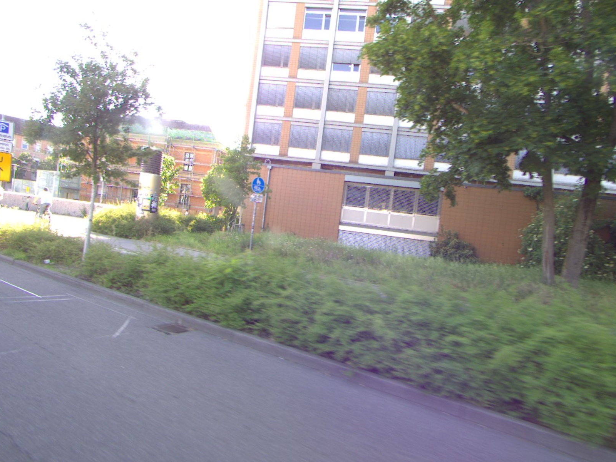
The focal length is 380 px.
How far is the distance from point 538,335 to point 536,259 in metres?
17.3

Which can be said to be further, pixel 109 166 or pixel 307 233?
pixel 307 233

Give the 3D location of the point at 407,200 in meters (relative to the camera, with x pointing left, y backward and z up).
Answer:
(-5.91, -22.46, 1.71)

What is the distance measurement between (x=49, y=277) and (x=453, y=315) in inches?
311

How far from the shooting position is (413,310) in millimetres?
4355

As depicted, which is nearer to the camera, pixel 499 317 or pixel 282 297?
pixel 499 317

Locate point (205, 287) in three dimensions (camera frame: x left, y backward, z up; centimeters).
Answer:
(160, -601, -86)

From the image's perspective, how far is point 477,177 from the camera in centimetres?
1102

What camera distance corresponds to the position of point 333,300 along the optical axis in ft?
16.0

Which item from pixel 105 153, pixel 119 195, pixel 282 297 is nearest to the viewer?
pixel 282 297

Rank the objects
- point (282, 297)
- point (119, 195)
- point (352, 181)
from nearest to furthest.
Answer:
point (282, 297), point (352, 181), point (119, 195)

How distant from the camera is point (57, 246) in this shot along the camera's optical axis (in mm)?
9319

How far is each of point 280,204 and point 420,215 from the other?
337 inches

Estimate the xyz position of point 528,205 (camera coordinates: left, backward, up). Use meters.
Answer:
(-12.21, -20.74, 1.38)

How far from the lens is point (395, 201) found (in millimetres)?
22597

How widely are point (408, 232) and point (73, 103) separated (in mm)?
18179

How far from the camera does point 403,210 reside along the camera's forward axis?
74.1ft

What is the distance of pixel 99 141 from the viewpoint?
853 cm

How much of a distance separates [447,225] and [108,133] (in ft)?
60.1

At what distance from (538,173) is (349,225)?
45.6 ft

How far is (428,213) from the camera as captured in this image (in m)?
22.2

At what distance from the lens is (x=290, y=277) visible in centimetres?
543

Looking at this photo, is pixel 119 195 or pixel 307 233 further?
pixel 119 195
